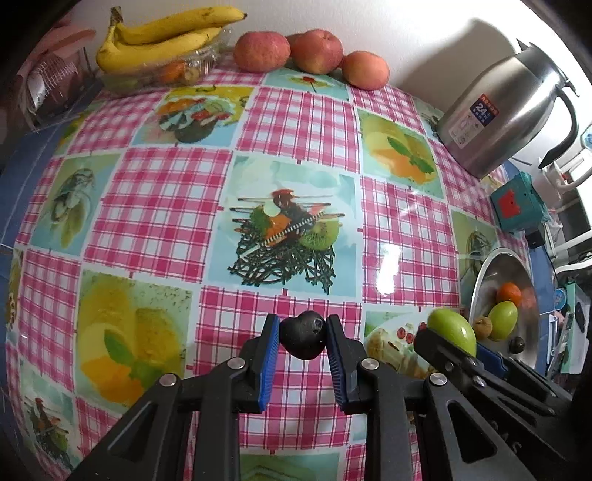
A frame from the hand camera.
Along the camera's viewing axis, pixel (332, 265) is 18.0 centimetres out.
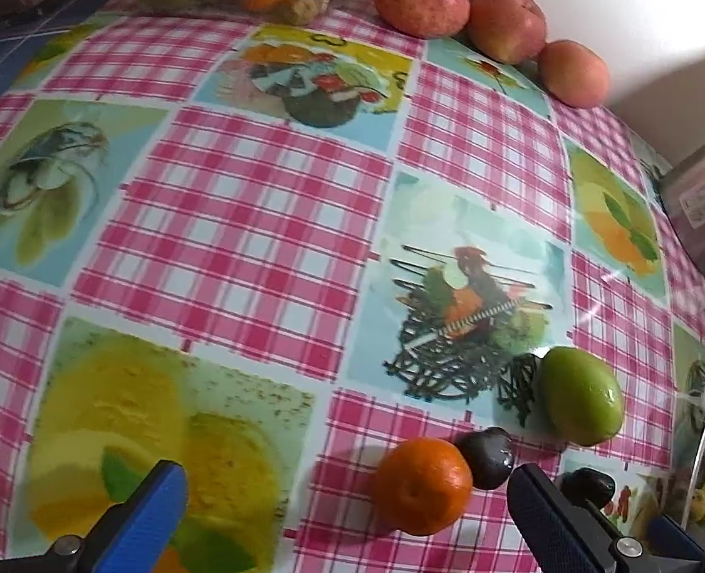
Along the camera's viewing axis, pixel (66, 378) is 12.4 centimetres out.
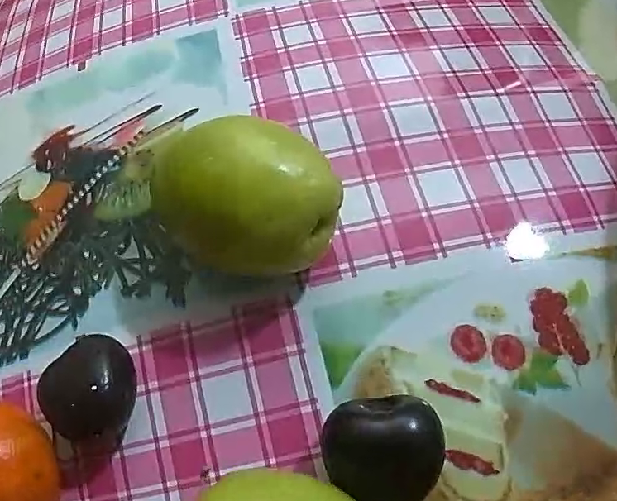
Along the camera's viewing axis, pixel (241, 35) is 18.4 centimetres out.
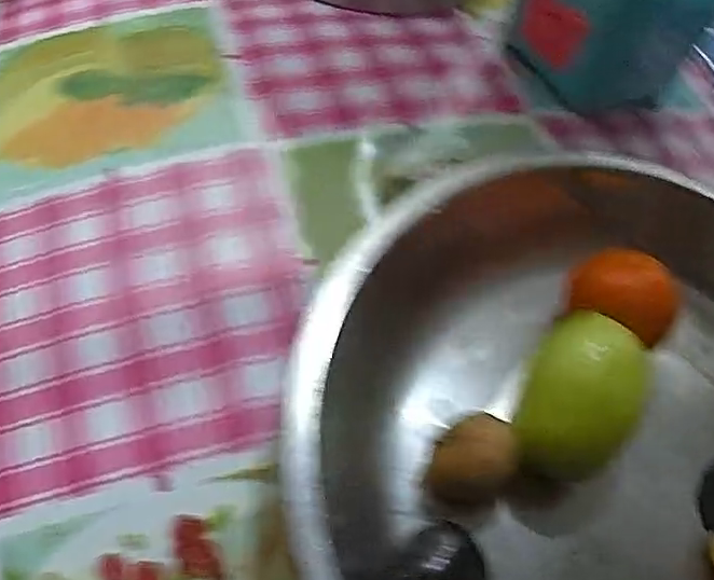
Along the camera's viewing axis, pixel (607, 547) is 18.9 centimetres out.
